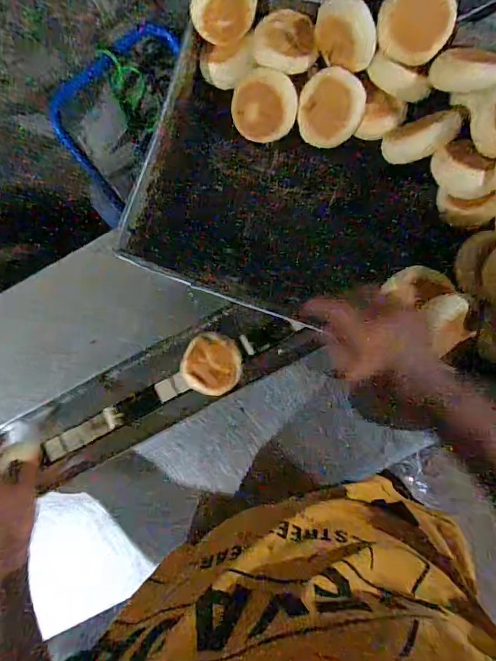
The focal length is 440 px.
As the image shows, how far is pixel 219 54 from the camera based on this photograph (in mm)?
540

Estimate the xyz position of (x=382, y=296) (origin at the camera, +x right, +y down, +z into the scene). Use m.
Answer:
(0.163, -0.041, 0.540)

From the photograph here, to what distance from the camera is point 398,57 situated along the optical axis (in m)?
0.531

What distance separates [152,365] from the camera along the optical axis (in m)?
0.592

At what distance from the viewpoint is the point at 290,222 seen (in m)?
0.570

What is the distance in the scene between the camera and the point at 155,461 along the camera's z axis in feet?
1.857

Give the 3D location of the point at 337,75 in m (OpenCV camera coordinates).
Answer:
(0.107, -0.306, 0.535)

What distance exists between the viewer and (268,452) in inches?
21.85

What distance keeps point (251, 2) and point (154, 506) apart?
24.61 inches

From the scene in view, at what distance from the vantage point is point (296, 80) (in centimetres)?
55.4

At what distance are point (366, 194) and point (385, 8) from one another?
203 mm

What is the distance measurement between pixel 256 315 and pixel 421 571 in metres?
0.327

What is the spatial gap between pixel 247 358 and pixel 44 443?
30.7 cm

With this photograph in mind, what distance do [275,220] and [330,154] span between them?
0.109 metres

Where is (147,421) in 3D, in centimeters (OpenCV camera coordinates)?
(-13.7, 12.4, 58.2)

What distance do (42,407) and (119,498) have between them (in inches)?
6.76

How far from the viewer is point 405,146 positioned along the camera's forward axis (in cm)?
52.8

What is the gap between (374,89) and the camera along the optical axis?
0.553m
